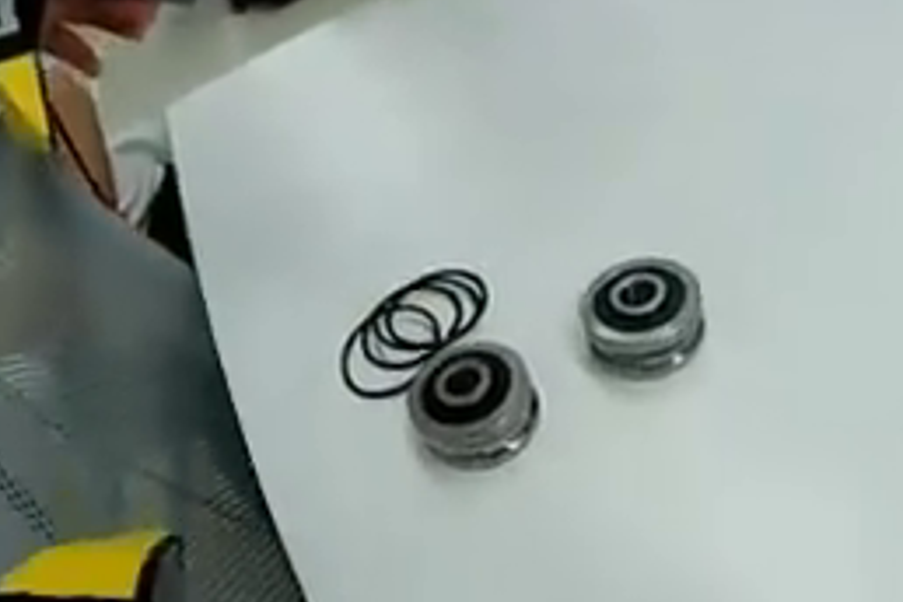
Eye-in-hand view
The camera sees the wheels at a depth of 225mm.
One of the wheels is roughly 40mm across.
